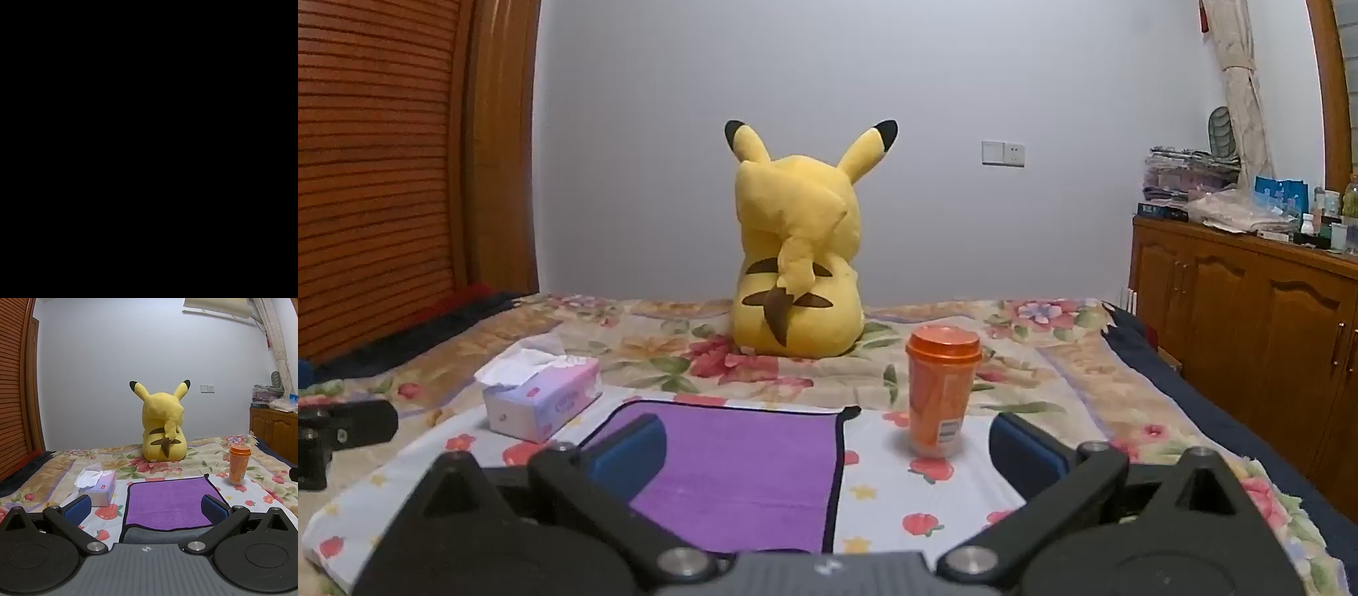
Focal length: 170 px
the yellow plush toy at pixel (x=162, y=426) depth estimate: 34.3 inches
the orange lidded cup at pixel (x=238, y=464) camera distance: 21.3 inches
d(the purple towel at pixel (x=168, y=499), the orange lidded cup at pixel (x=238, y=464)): 10.9 inches
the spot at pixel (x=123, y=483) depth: 25.3 inches
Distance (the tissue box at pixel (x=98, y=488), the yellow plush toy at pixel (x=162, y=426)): 19.7 inches
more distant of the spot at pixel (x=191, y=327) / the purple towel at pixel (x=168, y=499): the spot at pixel (x=191, y=327)
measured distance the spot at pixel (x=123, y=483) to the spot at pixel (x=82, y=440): 57.1 inches
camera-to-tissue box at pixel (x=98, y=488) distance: 19.0 inches
